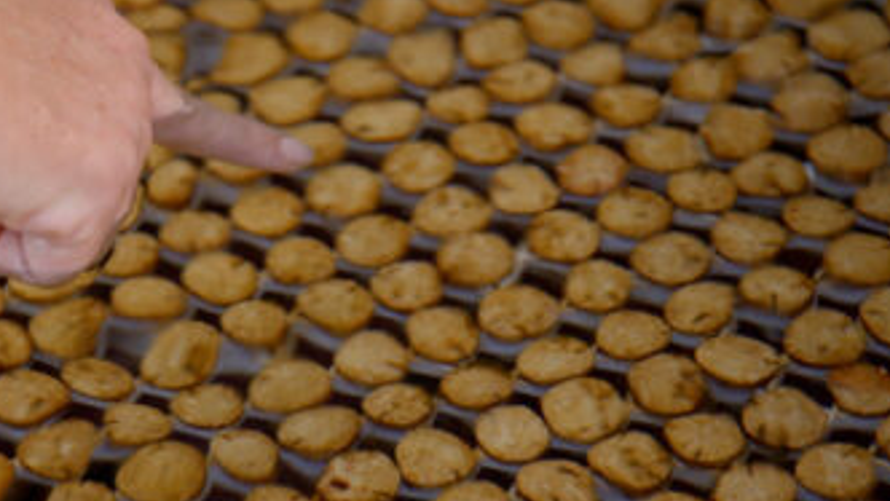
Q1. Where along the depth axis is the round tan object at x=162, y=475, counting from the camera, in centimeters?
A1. Approximately 77.5 cm

